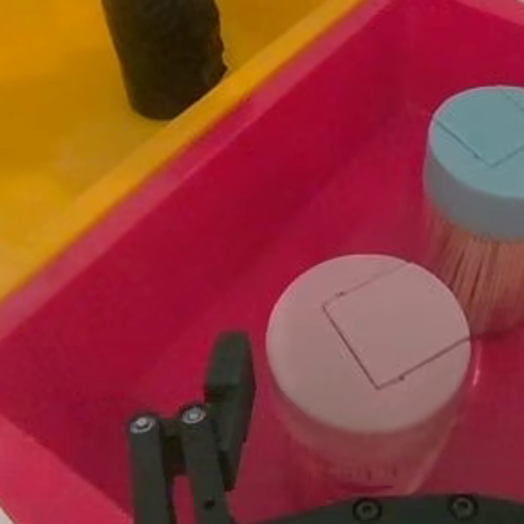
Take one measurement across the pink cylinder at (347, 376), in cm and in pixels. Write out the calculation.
Physical size ~ 4.5 cm
Edge pixels: (274, 384), (468, 364)
Size in pixels = sqrt((468 - 274)**2 + (384 - 364)**2) = 195 px
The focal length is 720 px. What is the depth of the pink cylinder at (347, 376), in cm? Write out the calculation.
Depth = focal length * physical size / size in pixels = 720 * 4.5 / 195 = 16.6 cm
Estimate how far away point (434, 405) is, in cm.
16.0
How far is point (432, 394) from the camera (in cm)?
16.2
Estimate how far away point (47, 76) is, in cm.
35.5
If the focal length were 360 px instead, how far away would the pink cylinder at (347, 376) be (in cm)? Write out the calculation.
Depth = focal length * physical size / size in pixels = 360 * 4.5 / 195 = 8.3 cm
